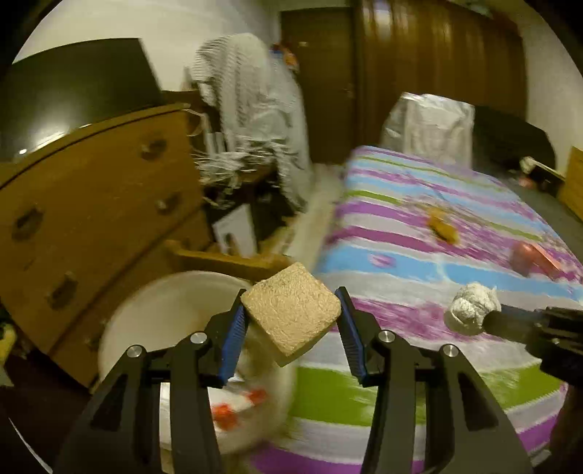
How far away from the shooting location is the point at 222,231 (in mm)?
907

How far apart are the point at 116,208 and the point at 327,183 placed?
1.813 m

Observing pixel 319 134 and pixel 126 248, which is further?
pixel 319 134

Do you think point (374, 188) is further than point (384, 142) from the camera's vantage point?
No

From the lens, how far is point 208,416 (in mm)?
44

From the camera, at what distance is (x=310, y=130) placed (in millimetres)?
2322

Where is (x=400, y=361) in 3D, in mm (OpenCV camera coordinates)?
(35, 39, 59)

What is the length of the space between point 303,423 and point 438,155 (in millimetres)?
1692

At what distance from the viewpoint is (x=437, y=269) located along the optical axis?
1.062ft

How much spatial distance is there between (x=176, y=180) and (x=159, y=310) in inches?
19.45

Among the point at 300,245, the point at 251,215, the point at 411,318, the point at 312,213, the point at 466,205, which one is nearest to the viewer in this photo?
the point at 411,318

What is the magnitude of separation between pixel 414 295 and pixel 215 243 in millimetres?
797

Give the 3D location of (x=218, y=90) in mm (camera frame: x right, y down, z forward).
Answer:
(-443, -890, 1040)

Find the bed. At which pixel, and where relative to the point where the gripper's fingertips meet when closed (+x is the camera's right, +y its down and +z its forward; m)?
(419, 233), offset (0.263, -0.052, 0.284)

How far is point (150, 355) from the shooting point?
65mm

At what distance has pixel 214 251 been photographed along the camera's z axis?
87.7cm

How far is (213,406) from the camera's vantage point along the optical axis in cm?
24.5

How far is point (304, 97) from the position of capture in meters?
2.126
